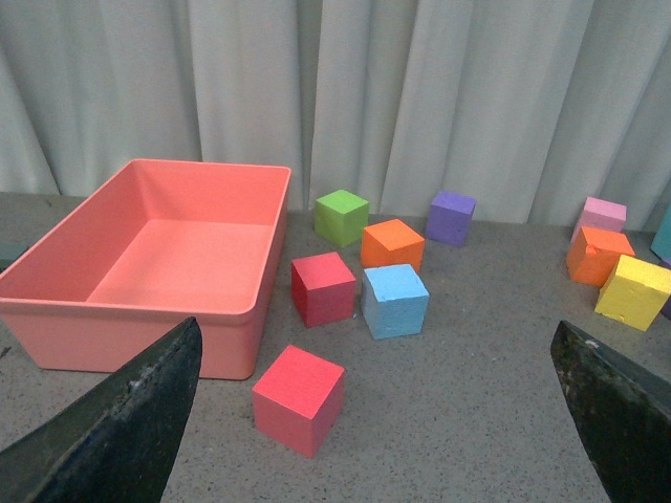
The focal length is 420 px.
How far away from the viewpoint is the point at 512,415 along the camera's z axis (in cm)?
41.3

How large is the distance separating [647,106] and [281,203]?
0.590 metres

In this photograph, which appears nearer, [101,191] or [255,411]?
[255,411]

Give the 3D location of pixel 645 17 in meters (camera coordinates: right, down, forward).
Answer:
(0.423, -0.328, 0.566)

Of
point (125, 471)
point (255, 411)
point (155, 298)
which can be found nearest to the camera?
point (125, 471)

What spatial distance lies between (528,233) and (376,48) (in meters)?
0.398

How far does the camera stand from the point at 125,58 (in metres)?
0.609

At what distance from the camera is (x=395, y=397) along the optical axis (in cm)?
42.5

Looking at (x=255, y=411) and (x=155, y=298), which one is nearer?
(x=255, y=411)

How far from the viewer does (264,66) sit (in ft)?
2.045

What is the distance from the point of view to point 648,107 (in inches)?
25.45

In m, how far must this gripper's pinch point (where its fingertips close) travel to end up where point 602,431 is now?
0.050

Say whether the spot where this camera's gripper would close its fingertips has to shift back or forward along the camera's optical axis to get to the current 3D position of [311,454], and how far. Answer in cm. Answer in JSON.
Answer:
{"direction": "forward", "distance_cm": 25.9}

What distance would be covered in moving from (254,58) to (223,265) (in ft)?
1.017

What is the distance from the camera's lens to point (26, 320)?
0.380m

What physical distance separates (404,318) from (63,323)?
13.50 inches

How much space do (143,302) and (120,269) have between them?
0.083m

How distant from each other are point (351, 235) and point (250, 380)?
296 millimetres

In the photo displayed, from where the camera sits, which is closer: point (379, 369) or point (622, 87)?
point (379, 369)

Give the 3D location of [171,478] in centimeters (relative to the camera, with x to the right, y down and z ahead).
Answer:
(-13.6, 18.4, 34.5)

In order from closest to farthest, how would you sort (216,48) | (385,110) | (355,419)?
1. (355,419)
2. (216,48)
3. (385,110)

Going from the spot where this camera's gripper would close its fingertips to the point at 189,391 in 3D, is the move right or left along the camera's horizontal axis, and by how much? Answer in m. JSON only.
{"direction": "left", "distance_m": 0.042}

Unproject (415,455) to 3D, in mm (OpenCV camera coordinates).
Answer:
(72, 177, 373)

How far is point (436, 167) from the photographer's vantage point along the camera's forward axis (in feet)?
2.286

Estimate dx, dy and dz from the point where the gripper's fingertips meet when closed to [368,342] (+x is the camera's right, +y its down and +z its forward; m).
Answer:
(0.029, 0.080, 0.386)

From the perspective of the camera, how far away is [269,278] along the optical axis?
49.2 centimetres

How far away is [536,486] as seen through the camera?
355 mm
